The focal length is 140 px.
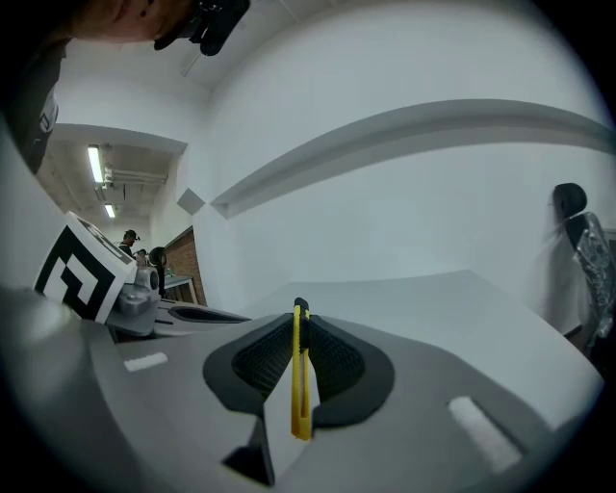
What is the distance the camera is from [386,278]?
64.0 cm

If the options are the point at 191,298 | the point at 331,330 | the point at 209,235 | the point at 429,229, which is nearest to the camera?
the point at 331,330

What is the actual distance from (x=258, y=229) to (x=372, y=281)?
0.811 m

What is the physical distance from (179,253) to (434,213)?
3245 millimetres

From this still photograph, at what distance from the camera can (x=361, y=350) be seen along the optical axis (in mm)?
56

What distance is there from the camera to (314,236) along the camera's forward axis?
31.63 inches

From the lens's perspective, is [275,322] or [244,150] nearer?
[275,322]

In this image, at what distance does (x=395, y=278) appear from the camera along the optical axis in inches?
24.27

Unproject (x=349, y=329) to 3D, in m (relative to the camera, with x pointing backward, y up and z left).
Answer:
(-0.077, -0.051, -0.025)

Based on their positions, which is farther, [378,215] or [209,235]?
[209,235]

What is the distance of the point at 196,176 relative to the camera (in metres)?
0.988

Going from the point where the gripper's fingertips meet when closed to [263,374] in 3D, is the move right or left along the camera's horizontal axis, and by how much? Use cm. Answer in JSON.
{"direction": "left", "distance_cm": 1.8}

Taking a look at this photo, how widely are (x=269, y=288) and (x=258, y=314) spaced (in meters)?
0.502

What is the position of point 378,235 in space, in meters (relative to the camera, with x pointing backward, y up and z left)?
(-0.641, 0.039, -0.338)

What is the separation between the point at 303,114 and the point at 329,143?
8.23 inches

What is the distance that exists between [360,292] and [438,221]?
0.465 meters

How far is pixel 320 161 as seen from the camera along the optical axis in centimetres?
73.6

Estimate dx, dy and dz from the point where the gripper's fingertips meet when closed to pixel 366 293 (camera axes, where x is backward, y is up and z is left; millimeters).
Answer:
(-451, -151, -252)

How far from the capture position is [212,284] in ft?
3.701

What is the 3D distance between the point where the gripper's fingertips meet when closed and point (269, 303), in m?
0.584

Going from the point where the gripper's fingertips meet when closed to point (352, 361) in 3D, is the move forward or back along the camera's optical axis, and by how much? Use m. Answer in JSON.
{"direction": "back", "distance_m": 0.050}

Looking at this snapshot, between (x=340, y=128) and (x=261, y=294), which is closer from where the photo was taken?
(x=340, y=128)

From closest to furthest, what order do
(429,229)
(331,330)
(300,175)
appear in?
(331,330), (429,229), (300,175)

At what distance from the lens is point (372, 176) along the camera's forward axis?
621 millimetres

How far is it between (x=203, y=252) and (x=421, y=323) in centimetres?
151.1

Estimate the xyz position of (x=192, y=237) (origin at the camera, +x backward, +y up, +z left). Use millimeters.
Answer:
(-1713, 90, 1594)

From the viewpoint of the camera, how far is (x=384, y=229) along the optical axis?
624 millimetres
